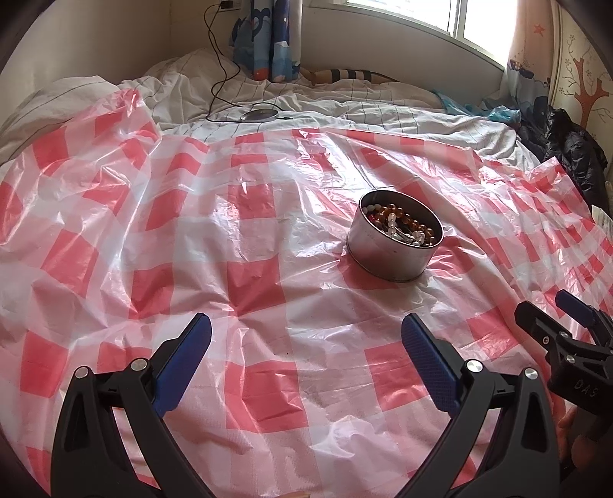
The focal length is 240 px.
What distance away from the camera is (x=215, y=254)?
0.23 meters

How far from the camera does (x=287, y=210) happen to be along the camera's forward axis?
0.27 meters

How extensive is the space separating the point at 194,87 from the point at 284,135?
1.380ft

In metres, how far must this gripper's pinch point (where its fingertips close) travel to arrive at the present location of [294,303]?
0.07

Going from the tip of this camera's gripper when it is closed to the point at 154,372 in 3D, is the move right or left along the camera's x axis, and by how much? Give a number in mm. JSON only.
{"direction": "left", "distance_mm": 52}

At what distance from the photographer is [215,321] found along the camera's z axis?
190 mm

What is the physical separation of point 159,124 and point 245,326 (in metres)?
0.57

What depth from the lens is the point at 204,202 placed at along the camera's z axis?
0.26 metres

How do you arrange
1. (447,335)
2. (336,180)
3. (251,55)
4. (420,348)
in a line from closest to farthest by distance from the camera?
(420,348) → (447,335) → (336,180) → (251,55)

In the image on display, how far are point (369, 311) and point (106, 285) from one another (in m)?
0.26

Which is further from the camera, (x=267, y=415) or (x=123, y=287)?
(x=123, y=287)

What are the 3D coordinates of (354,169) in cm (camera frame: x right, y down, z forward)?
(8.3, -13.3, 36.8)

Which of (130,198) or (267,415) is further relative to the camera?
(130,198)

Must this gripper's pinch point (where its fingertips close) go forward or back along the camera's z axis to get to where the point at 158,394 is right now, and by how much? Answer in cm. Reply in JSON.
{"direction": "back", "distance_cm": 7.4}

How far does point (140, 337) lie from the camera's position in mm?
149

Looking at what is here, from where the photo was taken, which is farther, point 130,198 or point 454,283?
point 130,198

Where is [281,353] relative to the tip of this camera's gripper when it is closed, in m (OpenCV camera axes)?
(-0.017, 0.045, 0.039)

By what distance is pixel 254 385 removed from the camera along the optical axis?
14.4 centimetres

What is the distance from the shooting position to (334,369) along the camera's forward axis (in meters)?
0.16

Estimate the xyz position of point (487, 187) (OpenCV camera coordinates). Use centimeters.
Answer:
(39.6, -13.3, 38.3)

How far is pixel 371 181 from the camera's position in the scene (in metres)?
0.35

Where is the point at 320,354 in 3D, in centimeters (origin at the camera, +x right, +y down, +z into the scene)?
(1.2, 8.0, 16.7)

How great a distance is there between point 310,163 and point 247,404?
1.110ft

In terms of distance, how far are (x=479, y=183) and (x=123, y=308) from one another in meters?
0.64

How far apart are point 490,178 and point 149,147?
2.401 ft

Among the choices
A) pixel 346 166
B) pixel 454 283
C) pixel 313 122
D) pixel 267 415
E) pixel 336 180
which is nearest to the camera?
pixel 267 415

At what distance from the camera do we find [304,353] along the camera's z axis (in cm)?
16.8
